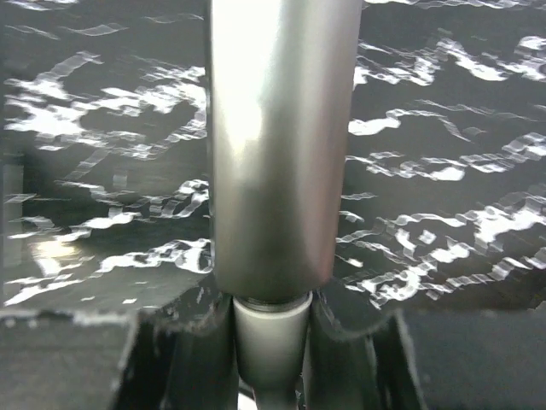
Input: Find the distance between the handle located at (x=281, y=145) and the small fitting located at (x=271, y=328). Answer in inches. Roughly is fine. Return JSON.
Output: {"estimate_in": 2}
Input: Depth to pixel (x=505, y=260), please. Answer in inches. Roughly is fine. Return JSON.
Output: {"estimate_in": 11}
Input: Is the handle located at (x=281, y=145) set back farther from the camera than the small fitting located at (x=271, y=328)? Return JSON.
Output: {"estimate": false}
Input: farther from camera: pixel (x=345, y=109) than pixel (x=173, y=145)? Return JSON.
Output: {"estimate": false}
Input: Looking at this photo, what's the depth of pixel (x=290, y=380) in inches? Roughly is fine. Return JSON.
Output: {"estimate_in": 4}
